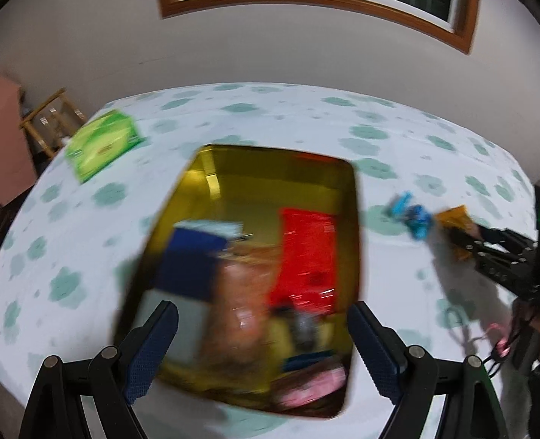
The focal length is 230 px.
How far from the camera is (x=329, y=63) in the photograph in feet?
3.023

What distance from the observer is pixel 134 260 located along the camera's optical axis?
0.221m

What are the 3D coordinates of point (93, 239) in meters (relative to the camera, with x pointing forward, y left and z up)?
(0.236, 0.226, -0.021)

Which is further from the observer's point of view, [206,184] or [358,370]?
[206,184]

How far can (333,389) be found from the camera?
0.121m

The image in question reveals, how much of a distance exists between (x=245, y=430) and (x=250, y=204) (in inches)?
8.97

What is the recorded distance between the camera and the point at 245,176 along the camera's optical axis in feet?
0.918

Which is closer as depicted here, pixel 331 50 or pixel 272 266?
pixel 272 266

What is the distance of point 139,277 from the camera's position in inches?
6.51

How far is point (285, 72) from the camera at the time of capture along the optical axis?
0.996 meters

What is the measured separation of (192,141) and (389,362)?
1.206 feet

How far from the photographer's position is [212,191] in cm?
27.4

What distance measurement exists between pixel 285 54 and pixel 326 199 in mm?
1010

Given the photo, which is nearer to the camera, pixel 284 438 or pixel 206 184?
pixel 284 438

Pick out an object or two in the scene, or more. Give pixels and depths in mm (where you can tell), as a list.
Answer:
- blue box (192, 263): 172 mm
- green tissue box (102, 144): 296 mm
- wooden rack (51, 115)

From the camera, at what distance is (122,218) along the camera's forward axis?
0.836 ft

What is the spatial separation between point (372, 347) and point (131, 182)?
1.124 ft

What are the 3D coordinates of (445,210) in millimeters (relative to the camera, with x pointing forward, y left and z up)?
(263, -248, 18)
